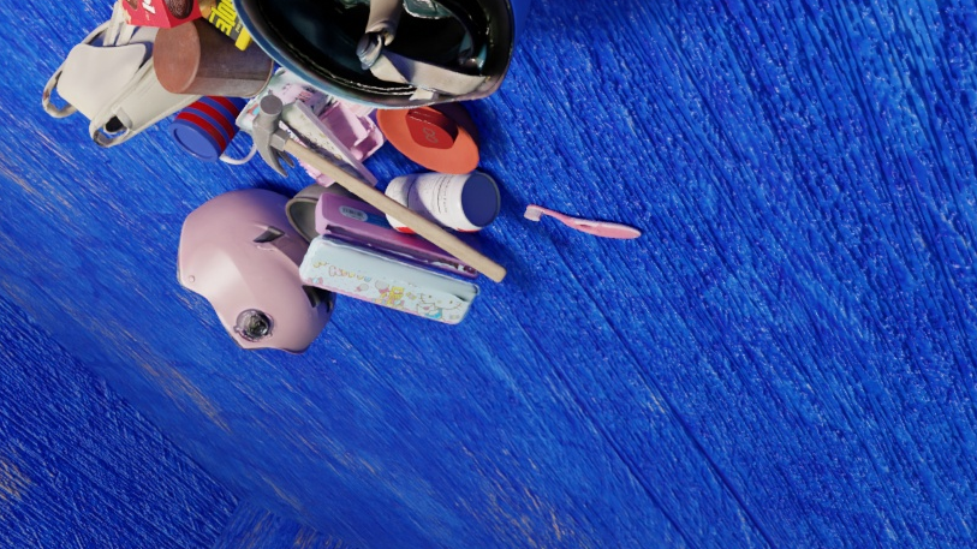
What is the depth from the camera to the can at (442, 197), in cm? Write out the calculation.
Edges: (385, 192), (499, 189)
Physical span across the view ≈ 13.2 cm
Span in pixels = √((499 − 385)² + (192 − 189)²) = 114 px
Focal length ≈ 1100 px
Distance = focal length × physical span / span in pixels = 1100 × 13.2 / 114 = 127.4 cm
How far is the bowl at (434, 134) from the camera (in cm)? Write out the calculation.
Edges: (381, 130), (476, 131)
Physical span across the view ≈ 10.2 cm
Span in pixels = √((476 − 381)² + (131 − 130)²) = 95 px
Distance = focal length × physical span / span in pixels = 1100 × 10.2 / 95 = 118.1 cm
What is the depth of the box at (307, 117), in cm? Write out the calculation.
Edges: (236, 121), (377, 179)
Physical span across the view ≈ 18.1 cm
Span in pixels = √((377 − 236)² + (179 − 121)²) = 152 px
Distance = focal length × physical span / span in pixels = 1100 × 18.1 / 152 = 131.0 cm
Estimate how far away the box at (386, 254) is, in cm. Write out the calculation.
Edges: (309, 242), (478, 289)
Physical span across the view ≈ 21.3 cm
Span in pixels = √((478 − 309)² + (289 − 242)²) = 175 px
Distance = focal length × physical span / span in pixels = 1100 × 21.3 / 175 = 133.9 cm
